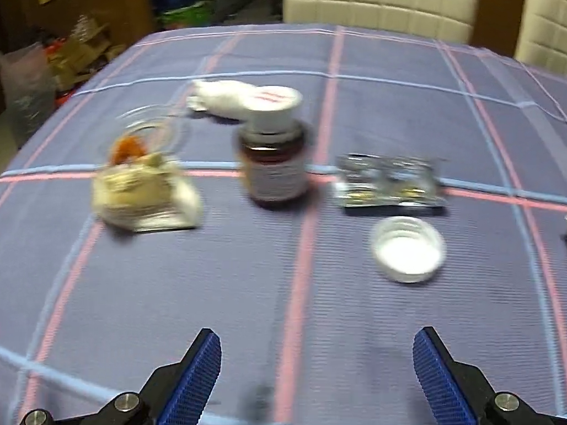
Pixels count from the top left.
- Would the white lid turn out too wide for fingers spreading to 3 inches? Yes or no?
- no
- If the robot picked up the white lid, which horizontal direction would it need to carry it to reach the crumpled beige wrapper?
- left
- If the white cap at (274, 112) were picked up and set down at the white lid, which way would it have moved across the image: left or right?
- right
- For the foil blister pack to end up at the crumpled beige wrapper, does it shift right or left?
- left
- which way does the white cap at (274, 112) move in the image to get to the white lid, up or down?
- down
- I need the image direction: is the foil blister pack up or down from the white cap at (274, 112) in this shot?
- down
